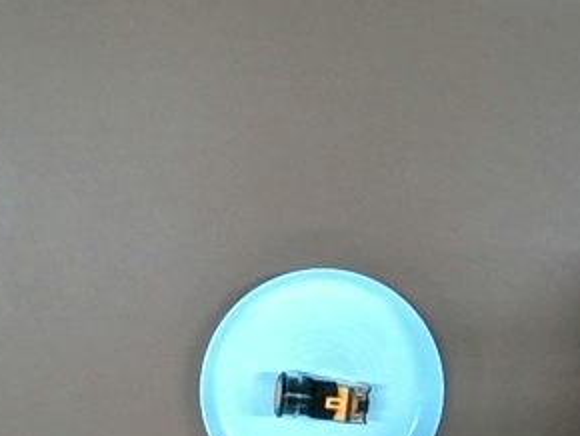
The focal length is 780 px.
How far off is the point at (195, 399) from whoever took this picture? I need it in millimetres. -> 595
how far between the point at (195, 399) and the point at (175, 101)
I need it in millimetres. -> 232
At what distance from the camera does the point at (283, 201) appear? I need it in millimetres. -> 610
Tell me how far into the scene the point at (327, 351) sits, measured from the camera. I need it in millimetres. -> 596
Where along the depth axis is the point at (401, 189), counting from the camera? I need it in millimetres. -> 615
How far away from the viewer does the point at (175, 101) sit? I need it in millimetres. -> 612
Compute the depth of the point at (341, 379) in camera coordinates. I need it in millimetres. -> 594
